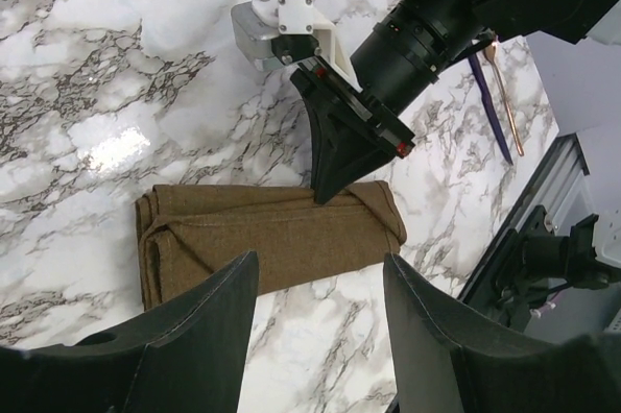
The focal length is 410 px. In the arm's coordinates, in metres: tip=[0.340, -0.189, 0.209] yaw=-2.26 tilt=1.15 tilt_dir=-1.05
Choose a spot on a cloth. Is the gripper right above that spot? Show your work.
Cloth: pixel (193, 226)
Going straight down, the gripper lands at: (175, 266)
Error right in the picture ≈ 0.011 m
Error up in the picture ≈ 0.028 m
Picture right, in the arm's axes = (cos(yaw), sin(yaw)) = (cos(-2.26), sin(-2.26)) = (-0.636, -0.772)
Picture up, in the arm's axes = (-sin(yaw), cos(yaw)) = (0.772, -0.636)
Move = error right × picture right + error up × picture up = 0.011 × (-0.636, -0.772) + 0.028 × (0.772, -0.636) = (0.015, -0.026) m
New position = tip + move = (0.340, -0.189) + (0.015, -0.026) = (0.355, -0.215) m
Length of the move = √(0.015² + (-0.026)²) = 0.030 m
Lined up (within 0.02 m)? 0.030 ≥ 0.02, so no
